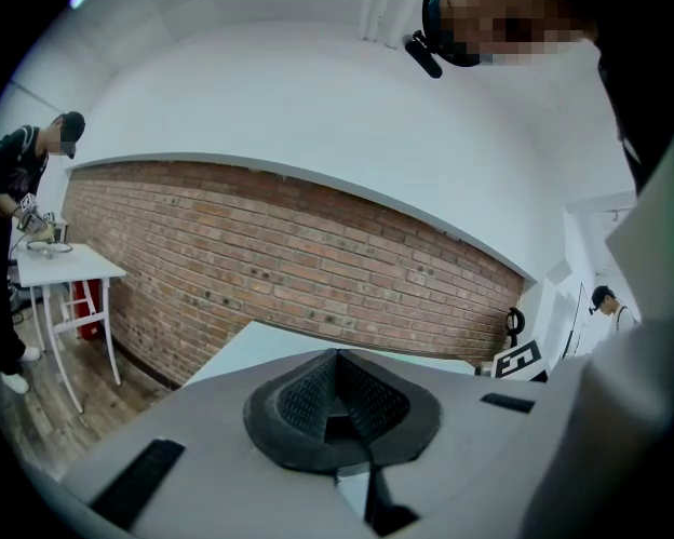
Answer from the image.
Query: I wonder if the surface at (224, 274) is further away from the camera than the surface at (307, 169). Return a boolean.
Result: True
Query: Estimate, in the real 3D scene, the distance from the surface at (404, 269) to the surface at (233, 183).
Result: About 940 millimetres
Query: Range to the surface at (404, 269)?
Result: About 775 millimetres
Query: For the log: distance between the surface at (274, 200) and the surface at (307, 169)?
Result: About 221 millimetres
